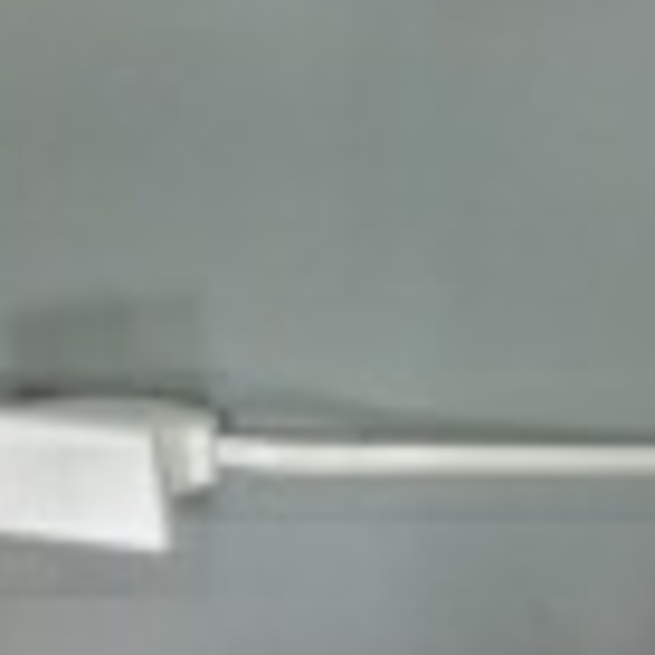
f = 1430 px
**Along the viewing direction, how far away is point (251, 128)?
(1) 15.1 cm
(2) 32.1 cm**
2

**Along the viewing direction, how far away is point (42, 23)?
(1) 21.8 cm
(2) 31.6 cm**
2

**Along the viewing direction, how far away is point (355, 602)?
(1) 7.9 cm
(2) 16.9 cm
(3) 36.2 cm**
3

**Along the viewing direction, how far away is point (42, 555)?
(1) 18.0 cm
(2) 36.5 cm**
2

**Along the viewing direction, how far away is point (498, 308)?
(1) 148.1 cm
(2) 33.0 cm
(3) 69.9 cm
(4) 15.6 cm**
2

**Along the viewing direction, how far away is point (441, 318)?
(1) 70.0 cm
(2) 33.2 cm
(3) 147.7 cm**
2

